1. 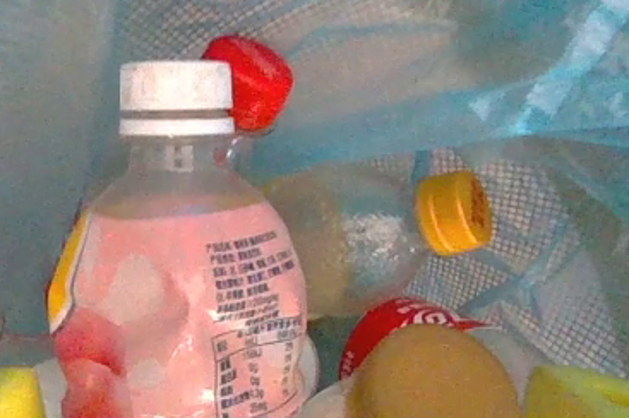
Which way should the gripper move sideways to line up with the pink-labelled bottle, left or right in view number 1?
Left.

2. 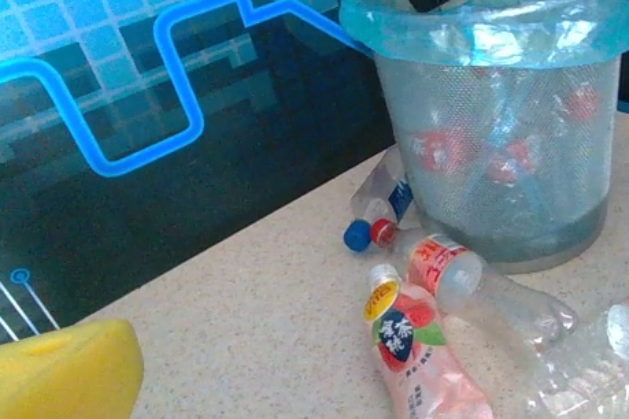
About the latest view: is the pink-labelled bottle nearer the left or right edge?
Right.

